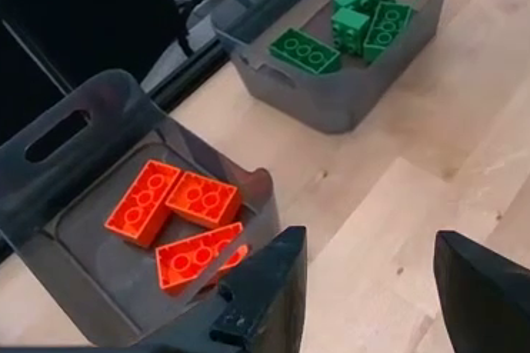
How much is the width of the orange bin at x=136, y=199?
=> 4.0 centimetres
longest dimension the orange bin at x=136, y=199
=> 6.6 centimetres
